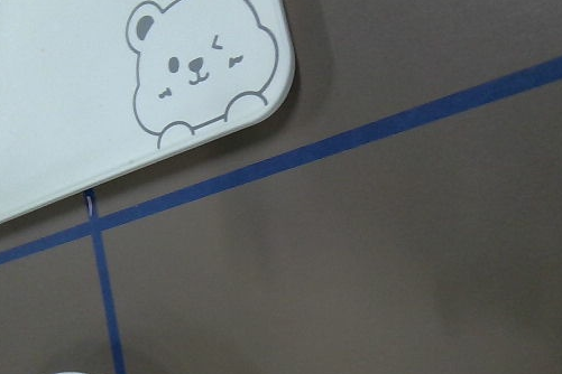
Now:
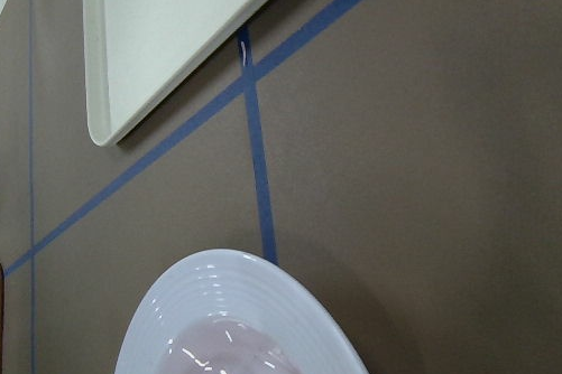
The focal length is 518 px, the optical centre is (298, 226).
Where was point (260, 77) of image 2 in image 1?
[105, 229]
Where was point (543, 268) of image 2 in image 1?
out of view
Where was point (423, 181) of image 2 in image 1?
[218, 333]
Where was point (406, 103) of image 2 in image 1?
[208, 283]
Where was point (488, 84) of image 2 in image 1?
[253, 287]
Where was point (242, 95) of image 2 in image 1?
[89, 237]
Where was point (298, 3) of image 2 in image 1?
[134, 187]
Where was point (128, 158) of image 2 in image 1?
out of view
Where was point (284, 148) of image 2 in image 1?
[125, 287]
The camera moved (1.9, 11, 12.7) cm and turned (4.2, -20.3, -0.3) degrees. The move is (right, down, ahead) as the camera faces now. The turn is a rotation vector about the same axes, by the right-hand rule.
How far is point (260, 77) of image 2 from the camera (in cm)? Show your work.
Match in image 1: (105, 229)
Lens distortion: small
Without the rotation = (105, 229) rotated by (-4.2, 20.3, 0.3) degrees = (296, 266)
Shift in y = 266 − 77 = 189 px
Pixels from centre = 266 − 226 = 40 px
Depth = (focal length × move down − pixels from centre × move ahead) / shift = (518 × 11 − 40 × 12.7) / 189 = (5698 − 508) / 189 = 5190 / 189 = 27.5 cm
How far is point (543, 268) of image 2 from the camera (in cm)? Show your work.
Match in image 1: out of view, so can't triangulate
Depth ≈ 16.2 cm
